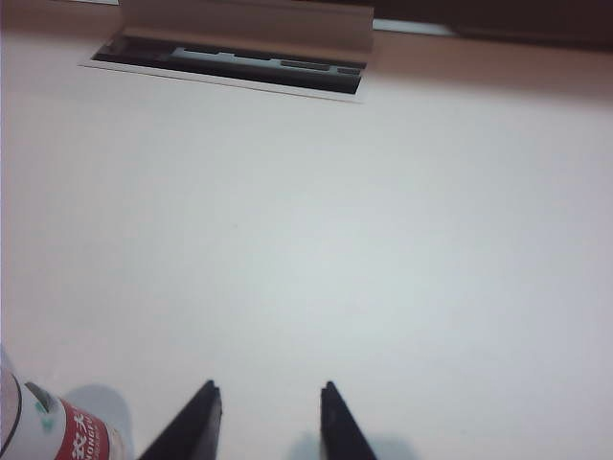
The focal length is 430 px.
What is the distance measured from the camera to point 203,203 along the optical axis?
44.2 centimetres

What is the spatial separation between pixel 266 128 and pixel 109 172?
18.0 cm

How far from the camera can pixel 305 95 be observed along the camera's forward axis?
538 mm

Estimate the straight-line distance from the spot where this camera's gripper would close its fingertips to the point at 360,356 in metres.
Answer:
0.249

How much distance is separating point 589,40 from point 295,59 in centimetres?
36.7

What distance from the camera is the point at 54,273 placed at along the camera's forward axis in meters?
0.403

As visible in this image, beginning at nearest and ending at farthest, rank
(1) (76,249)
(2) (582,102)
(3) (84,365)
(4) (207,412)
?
(4) (207,412)
(3) (84,365)
(1) (76,249)
(2) (582,102)

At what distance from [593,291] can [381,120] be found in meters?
0.272

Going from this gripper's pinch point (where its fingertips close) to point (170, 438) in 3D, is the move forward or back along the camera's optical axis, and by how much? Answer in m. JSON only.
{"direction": "back", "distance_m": 0.018}

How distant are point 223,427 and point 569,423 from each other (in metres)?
0.236

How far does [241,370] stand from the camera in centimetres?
33.4

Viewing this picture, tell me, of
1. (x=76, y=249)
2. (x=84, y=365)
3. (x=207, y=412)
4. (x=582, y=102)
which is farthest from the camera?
(x=582, y=102)

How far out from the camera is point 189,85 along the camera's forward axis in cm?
56.8

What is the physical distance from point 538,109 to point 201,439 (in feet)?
1.717

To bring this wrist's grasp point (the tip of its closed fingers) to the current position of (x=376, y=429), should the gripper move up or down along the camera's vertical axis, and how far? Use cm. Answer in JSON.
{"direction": "down", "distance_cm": 10.1}

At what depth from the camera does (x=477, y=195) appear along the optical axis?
423 millimetres

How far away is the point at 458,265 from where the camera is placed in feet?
1.233

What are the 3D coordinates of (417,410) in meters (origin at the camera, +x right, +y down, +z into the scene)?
(0.073, 0.127, 0.306)

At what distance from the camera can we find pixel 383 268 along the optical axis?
0.379 m

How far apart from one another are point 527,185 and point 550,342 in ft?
0.534

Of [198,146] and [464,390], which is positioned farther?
[198,146]

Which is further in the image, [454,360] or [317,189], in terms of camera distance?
[317,189]

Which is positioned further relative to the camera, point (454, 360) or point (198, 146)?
point (198, 146)

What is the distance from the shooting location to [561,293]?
35.3 centimetres

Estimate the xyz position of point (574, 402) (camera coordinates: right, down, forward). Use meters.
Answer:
(0.181, 0.120, 0.301)

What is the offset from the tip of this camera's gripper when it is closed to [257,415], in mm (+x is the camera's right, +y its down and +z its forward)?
(-30, 96, 217)

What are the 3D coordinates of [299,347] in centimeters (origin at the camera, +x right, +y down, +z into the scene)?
(-1.0, 9.3, 34.2)
